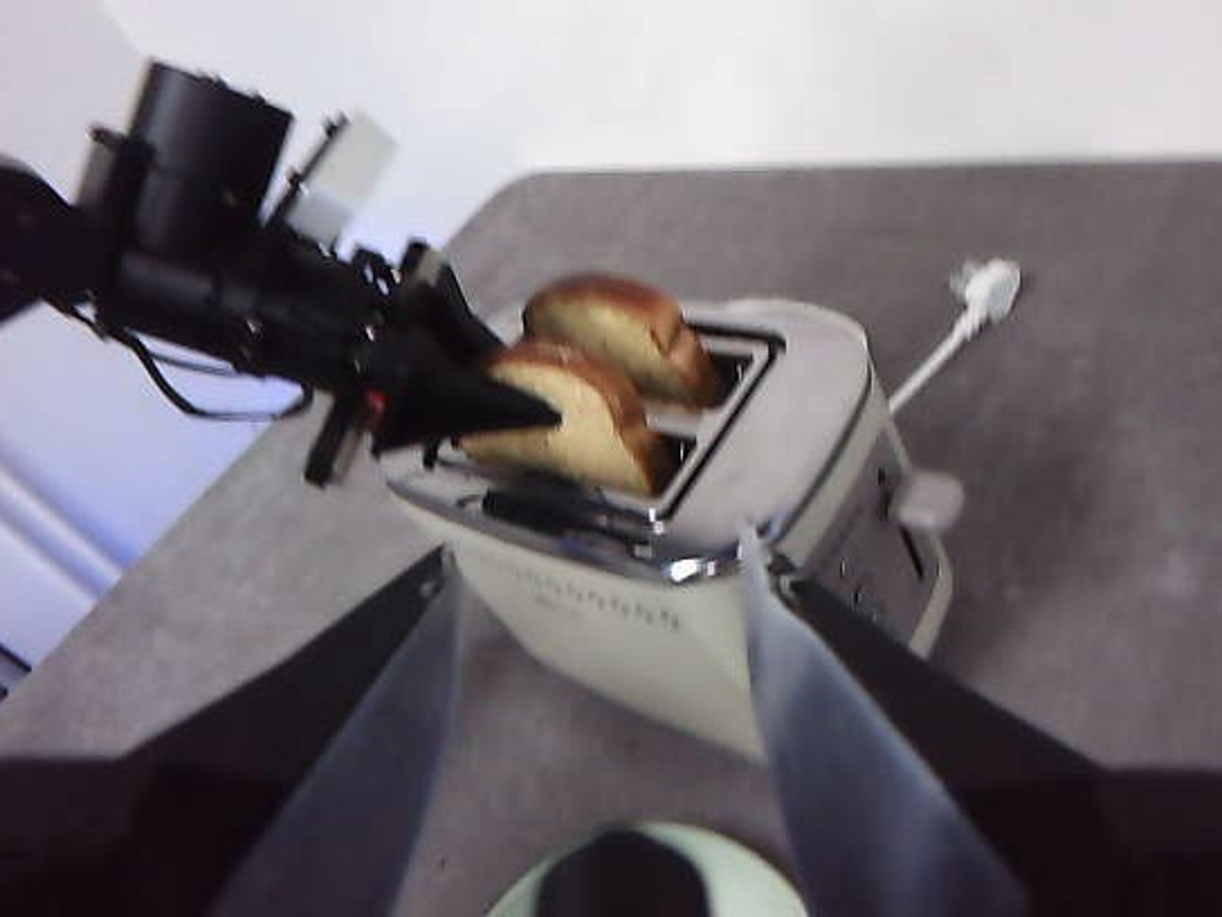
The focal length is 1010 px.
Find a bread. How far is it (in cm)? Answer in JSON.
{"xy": [625, 322], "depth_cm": 47.0}
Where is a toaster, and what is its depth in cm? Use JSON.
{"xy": [616, 585], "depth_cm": 42.0}
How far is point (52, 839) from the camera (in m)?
0.052
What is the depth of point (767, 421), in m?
0.428
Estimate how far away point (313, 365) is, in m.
0.415
